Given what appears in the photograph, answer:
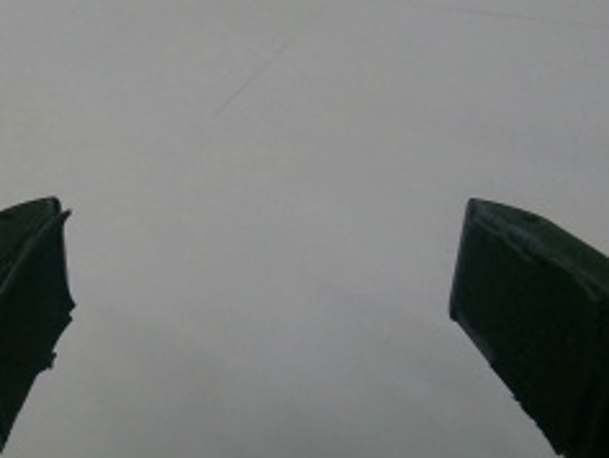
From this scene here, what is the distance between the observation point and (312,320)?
167mm

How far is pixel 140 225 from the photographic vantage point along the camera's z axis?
0.195 m

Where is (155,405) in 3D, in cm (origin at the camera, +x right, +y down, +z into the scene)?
(-4.0, 4.7, 14.7)

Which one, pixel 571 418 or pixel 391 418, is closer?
pixel 571 418

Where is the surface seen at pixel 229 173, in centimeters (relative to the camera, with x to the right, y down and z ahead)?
(-2.9, -2.1, 21.5)

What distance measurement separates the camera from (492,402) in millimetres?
151

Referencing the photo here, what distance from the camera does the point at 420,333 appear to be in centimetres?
16.5

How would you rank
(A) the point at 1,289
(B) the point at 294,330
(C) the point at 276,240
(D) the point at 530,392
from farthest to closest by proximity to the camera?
1. (C) the point at 276,240
2. (B) the point at 294,330
3. (D) the point at 530,392
4. (A) the point at 1,289

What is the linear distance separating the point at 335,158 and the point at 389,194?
28mm

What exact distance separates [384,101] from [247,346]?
0.135 meters

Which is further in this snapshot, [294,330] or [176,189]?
[176,189]

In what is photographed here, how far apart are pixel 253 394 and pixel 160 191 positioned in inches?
3.62

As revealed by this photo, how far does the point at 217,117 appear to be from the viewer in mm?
243

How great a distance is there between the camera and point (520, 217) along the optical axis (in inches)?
3.79

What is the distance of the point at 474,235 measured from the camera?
99mm

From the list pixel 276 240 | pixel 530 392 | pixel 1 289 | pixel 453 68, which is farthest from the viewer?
pixel 453 68

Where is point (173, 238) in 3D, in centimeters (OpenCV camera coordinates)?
(-4.6, 0.3, 19.0)

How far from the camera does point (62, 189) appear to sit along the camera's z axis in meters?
0.209

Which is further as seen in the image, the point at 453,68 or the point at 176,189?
the point at 453,68

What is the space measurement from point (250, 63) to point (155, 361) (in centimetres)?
17.0

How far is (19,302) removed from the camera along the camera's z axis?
0.072m

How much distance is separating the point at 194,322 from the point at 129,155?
0.299ft

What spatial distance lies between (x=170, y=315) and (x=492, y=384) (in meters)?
0.091
